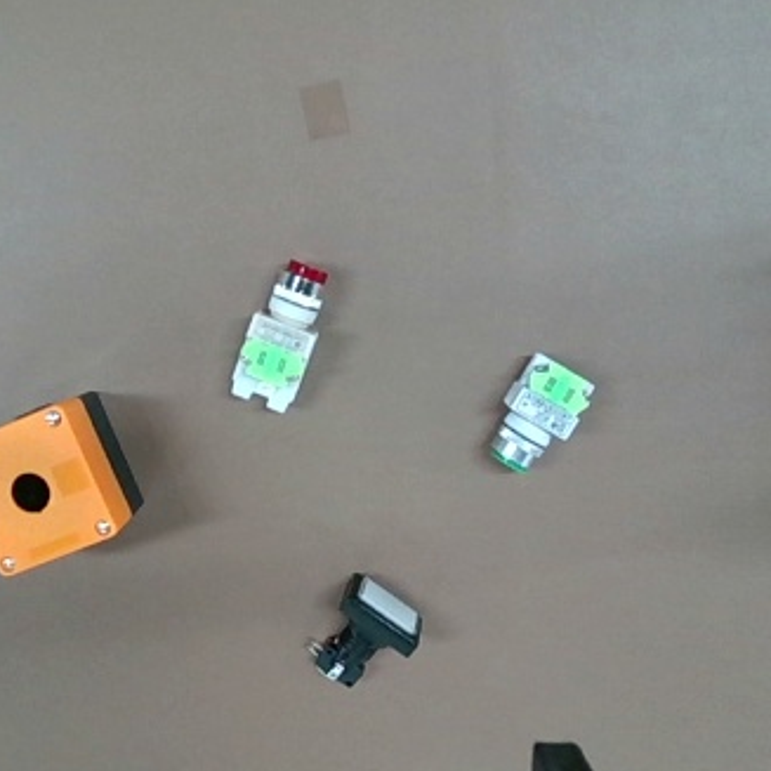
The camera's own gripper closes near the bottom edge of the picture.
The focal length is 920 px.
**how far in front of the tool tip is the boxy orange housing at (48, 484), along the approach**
roughly 33.1 centimeters

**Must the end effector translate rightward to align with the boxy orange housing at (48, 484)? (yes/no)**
no

